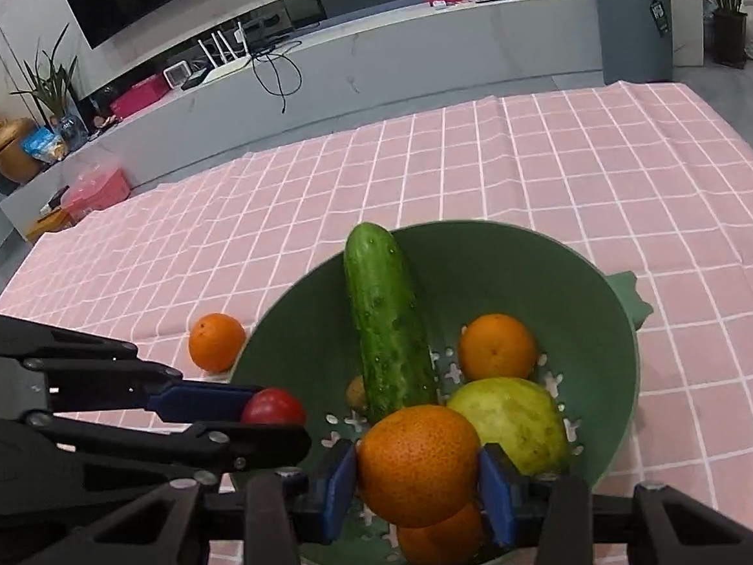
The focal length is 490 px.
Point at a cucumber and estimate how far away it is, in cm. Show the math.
Position in the image: (388, 321)
Endpoints: (355, 324), (420, 314)
Size in pixels = sqrt((420 - 355)^2 + (324 - 314)^2) = 66 px
True size ≈ 3.3 cm
Distance = focal length * true size / size in pixels = 490 * 3.3 / 66 = 24.5 cm
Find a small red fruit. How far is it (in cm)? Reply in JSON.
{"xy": [270, 406], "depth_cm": 19.2}
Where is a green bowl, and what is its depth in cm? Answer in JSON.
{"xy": [471, 269], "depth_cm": 28.0}
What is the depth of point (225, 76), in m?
1.505
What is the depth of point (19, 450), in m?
0.096
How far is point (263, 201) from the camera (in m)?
0.518
